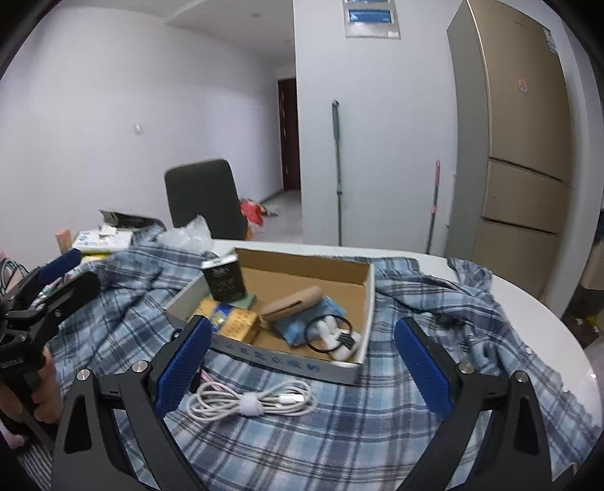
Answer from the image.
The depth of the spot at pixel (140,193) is 1.5 metres.
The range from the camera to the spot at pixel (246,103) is 2.7 metres.
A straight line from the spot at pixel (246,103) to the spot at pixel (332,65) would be 2.1 metres long.
